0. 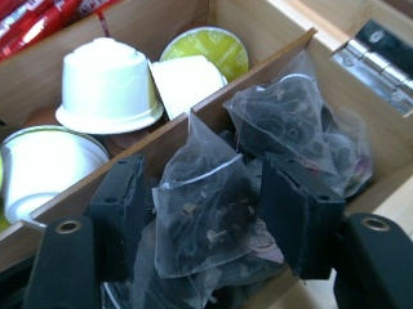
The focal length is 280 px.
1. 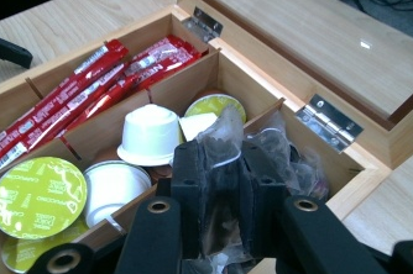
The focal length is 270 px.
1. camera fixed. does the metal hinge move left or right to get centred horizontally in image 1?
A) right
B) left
B)
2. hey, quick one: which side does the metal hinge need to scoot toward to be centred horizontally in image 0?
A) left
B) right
A)
